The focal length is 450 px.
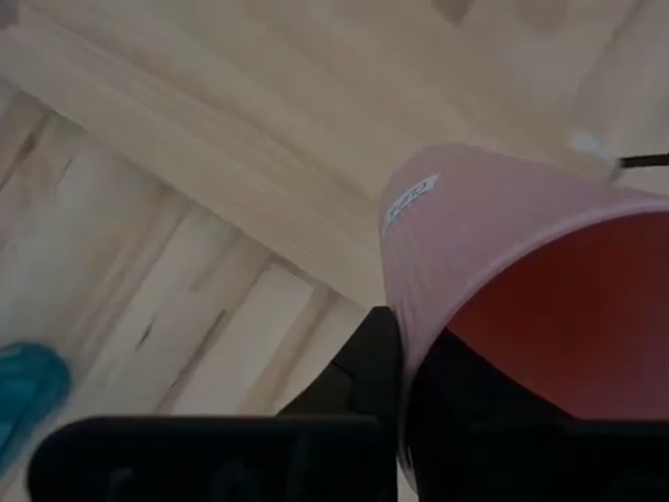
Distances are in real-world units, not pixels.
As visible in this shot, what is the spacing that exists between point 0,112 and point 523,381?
0.37 meters

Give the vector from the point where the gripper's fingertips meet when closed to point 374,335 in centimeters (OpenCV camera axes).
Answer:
(-0.8, -0.4, -2.2)

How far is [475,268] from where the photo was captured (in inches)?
3.04

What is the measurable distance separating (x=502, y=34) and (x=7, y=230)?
39.9cm

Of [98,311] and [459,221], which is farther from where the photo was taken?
[98,311]

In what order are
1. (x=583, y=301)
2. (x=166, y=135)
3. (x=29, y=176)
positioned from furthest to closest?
1. (x=29, y=176)
2. (x=166, y=135)
3. (x=583, y=301)

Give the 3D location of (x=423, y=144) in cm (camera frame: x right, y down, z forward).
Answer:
(6.2, -7.5, 31.4)

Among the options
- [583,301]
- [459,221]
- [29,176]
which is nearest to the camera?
[459,221]

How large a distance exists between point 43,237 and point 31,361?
88 mm

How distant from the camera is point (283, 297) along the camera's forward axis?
0.36 meters

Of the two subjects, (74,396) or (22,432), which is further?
(74,396)

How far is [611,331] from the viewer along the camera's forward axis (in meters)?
0.12

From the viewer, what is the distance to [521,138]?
32.2 cm

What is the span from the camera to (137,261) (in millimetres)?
343

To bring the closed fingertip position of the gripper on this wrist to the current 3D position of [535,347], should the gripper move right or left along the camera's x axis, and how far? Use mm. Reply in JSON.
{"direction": "right", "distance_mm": 47}

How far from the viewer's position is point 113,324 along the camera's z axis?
0.35 metres

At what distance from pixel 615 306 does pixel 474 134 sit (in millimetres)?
218

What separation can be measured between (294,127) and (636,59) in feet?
0.98

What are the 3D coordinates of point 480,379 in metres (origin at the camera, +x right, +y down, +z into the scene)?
(0.022, 0.020, 0.068)

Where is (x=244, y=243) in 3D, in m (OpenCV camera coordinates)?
(-0.068, -0.006, 0.350)

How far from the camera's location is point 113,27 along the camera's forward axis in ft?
0.93

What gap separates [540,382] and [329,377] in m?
0.09

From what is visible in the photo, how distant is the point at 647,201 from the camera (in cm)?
7.4

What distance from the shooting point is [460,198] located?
0.383 feet

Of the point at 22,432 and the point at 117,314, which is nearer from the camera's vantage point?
the point at 22,432

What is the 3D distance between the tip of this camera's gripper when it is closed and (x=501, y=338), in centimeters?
5.2

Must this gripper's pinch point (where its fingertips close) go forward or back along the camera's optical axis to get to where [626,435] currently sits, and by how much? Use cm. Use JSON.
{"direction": "back", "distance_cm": 7.5}
